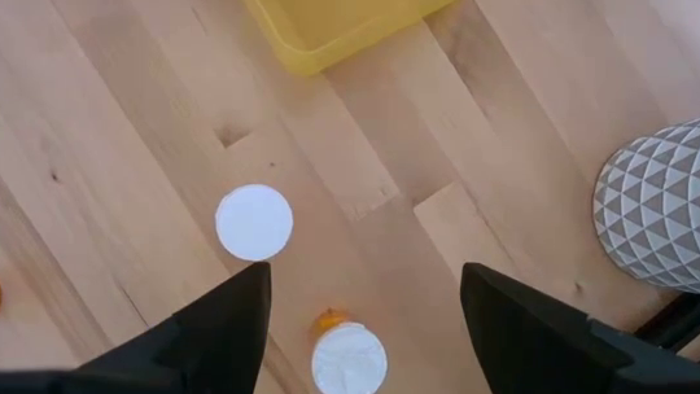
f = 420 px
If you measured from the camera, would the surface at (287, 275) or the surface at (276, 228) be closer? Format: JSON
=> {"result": "surface at (276, 228)"}
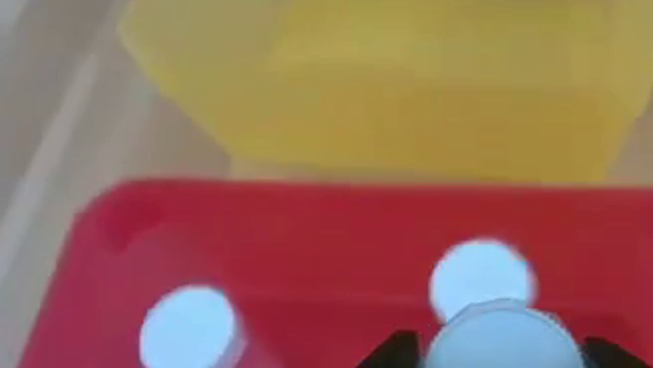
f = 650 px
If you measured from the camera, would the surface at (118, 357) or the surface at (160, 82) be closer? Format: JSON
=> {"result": "surface at (118, 357)"}
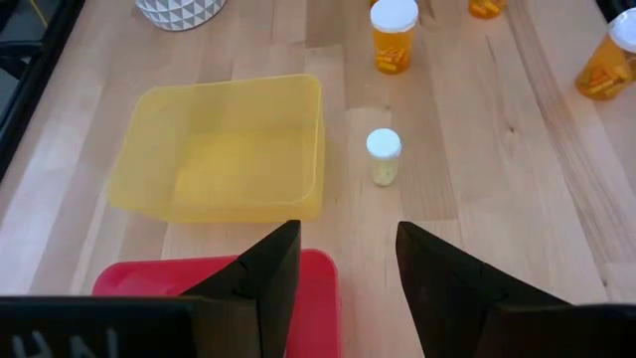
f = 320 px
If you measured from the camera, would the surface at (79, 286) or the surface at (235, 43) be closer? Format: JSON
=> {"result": "surface at (79, 286)"}
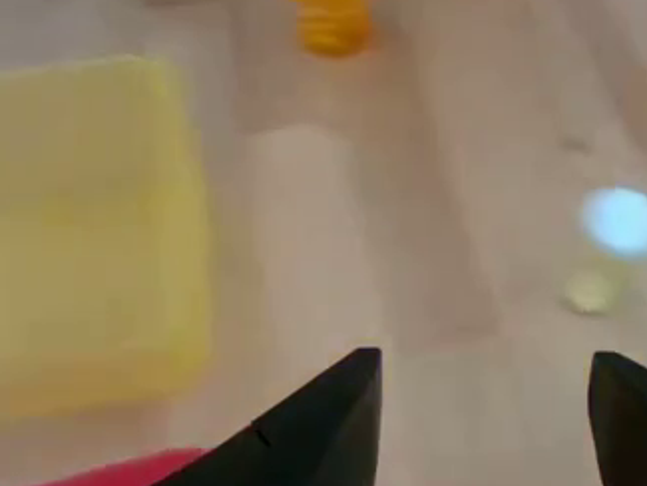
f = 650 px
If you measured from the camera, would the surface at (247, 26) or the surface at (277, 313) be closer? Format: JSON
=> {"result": "surface at (277, 313)"}
